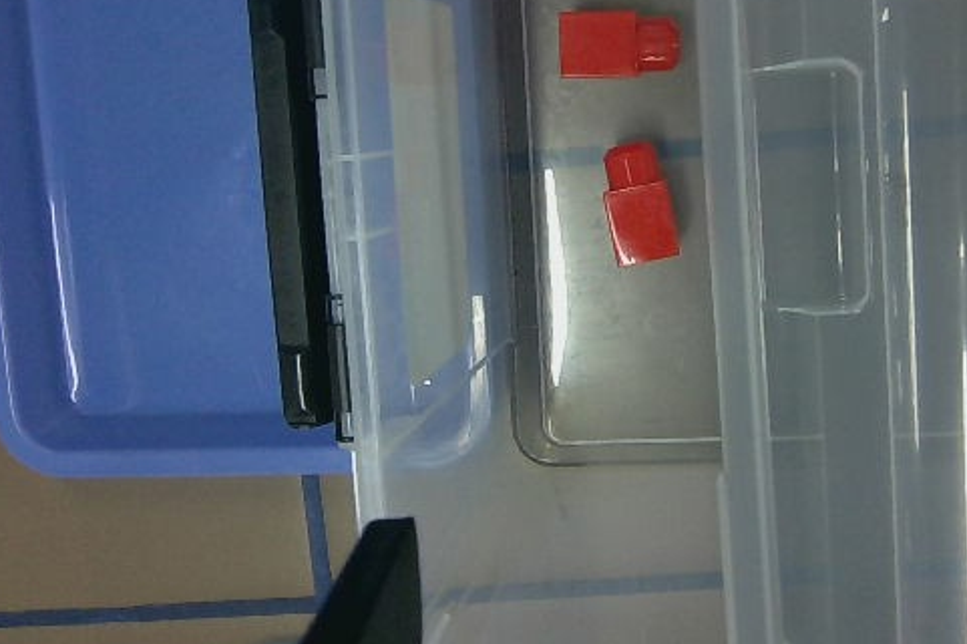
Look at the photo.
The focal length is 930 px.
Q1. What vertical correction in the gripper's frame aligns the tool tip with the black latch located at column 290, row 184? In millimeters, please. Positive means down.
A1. -42

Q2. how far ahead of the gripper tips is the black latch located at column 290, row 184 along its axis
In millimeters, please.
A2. 182

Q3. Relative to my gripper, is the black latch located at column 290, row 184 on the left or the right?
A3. left

